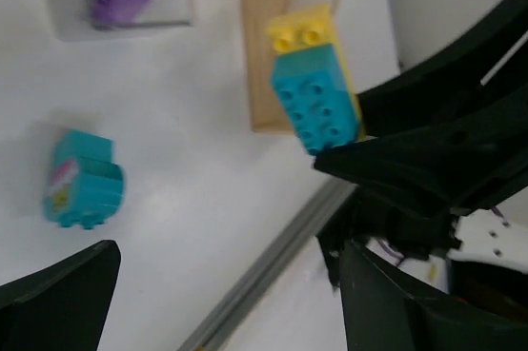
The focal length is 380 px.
How far do the arm's fingertips sit from the shorter yellow lego at (303, 29)?
~11.7 cm
Along the gripper's pointing direction, how far is the fingertip plane from the teal lego at (307, 80)?
~8.5 cm
From the jaws, how far left or right is the teal lego at (307, 80)?
right: 4.2 cm
